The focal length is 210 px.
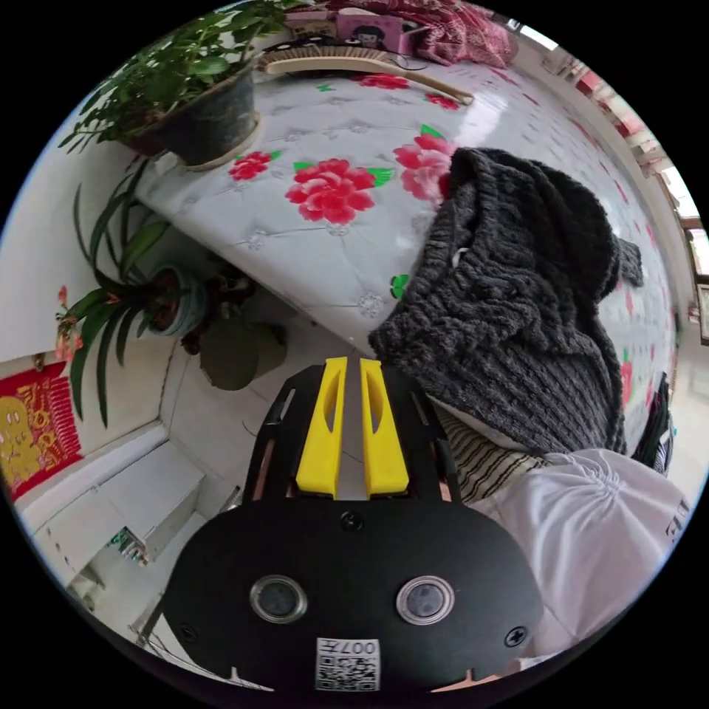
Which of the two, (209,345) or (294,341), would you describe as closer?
(209,345)

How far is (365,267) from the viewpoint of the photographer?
27.6 centimetres

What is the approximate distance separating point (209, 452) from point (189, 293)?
1364mm

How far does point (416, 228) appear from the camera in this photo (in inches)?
10.73

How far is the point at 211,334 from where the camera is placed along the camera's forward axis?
77.0cm

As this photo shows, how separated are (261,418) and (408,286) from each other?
4.288 feet

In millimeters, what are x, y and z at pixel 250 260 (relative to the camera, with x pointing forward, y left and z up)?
(284, 172, 159)

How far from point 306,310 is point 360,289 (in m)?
0.093

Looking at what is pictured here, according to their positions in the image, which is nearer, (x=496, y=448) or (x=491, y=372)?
(x=491, y=372)

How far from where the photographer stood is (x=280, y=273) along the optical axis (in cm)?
28.5

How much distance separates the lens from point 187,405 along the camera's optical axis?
4.171 feet

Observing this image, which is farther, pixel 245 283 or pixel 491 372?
pixel 245 283

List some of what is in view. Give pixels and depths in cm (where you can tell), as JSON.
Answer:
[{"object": "potted plant", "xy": [200, 110]}, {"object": "long brush", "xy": [346, 59]}, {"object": "gray knitted pants", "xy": [516, 295], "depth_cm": 22.5}]

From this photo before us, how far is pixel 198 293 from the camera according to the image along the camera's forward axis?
0.641m

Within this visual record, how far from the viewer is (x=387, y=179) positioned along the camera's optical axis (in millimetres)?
262

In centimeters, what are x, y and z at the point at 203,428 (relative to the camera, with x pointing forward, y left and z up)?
(129.6, 120.0, -52.9)

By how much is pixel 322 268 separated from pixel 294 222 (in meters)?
0.091

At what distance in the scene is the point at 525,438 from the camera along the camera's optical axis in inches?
11.60
